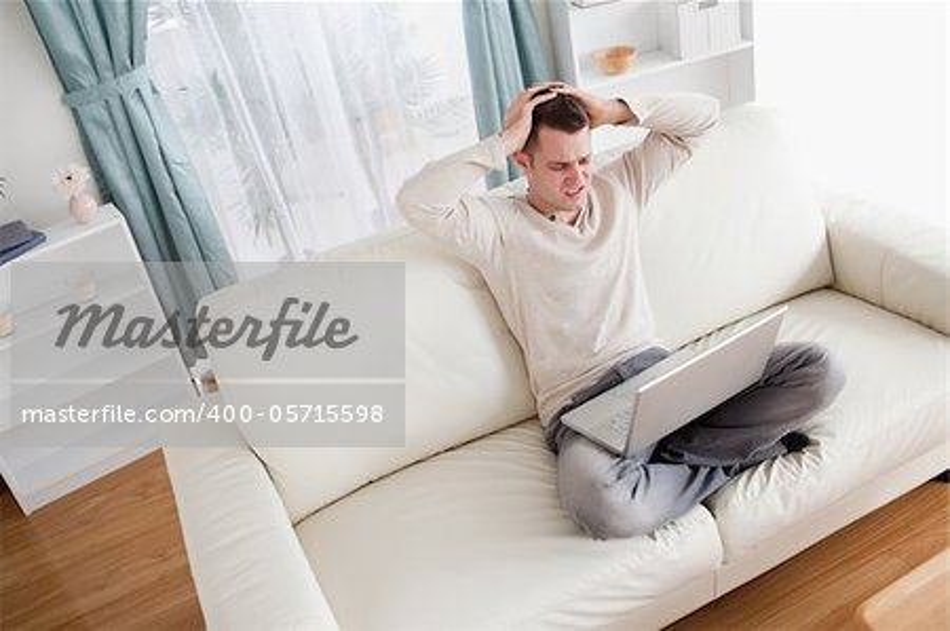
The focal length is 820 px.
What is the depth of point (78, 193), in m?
2.37
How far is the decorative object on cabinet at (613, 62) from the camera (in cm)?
270.5
